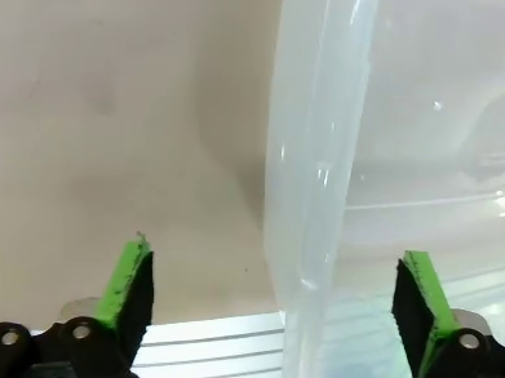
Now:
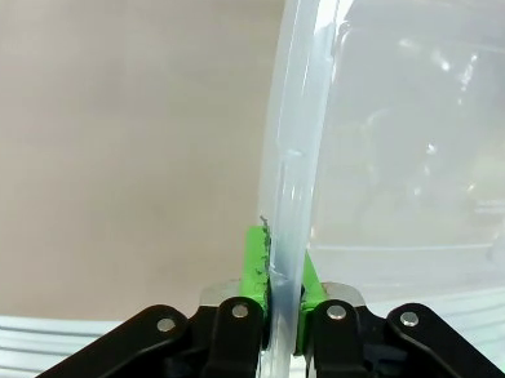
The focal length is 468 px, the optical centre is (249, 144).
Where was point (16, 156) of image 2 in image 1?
out of view
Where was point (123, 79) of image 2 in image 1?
out of view
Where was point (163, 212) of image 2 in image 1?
out of view
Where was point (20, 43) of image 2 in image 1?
out of view
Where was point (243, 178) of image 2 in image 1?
out of view
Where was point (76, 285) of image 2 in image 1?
out of view
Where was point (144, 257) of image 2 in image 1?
out of view
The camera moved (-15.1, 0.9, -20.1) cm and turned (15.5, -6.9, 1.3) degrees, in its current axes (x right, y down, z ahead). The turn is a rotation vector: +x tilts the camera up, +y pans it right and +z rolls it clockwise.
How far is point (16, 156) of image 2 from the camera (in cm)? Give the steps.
Same point in image 1: out of view, so can't triangulate
Depth by eye ≈ 34.3 cm
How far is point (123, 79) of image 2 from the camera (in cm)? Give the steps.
Same point in image 1: out of view, so can't triangulate
Depth by eye ≈ 34.9 cm
